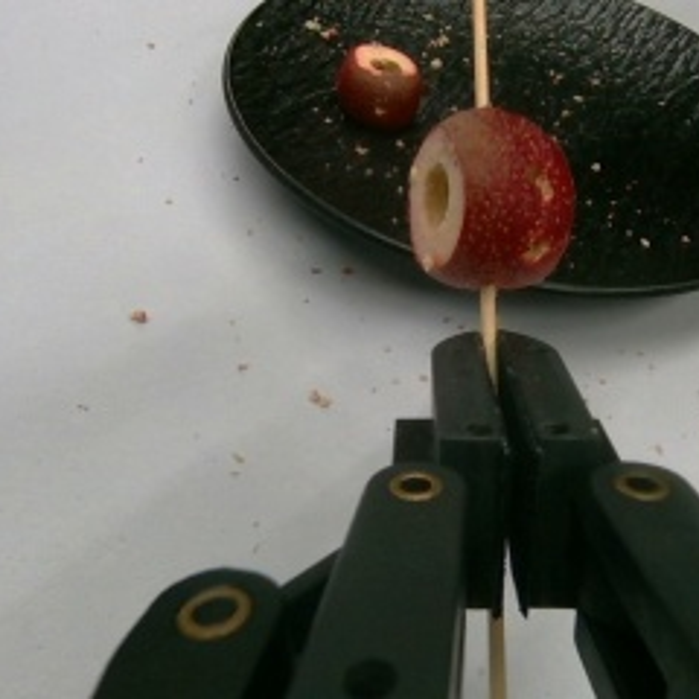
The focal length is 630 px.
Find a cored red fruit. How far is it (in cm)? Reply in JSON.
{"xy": [493, 190], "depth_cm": 8.2}
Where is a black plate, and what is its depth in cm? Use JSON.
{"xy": [674, 129], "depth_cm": 24.4}
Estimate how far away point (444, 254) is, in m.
0.089
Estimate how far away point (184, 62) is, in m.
0.248
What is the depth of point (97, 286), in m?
0.173
